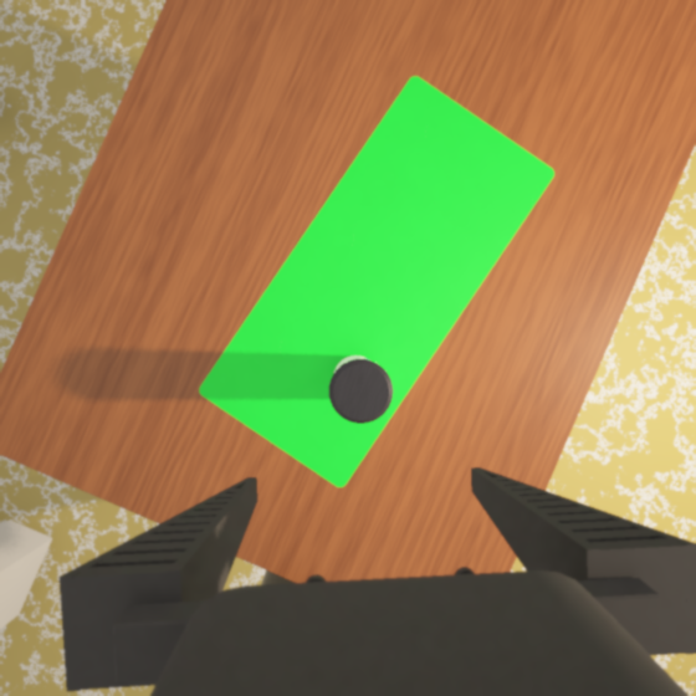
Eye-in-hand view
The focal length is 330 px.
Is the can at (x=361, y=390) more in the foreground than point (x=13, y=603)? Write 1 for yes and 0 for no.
1
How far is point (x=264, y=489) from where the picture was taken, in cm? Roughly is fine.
40 centimetres
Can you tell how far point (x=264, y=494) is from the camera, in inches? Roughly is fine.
16 inches
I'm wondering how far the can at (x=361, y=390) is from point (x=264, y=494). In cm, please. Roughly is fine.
23 centimetres
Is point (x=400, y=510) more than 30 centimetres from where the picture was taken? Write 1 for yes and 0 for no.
1
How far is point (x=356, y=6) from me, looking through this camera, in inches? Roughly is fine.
16 inches
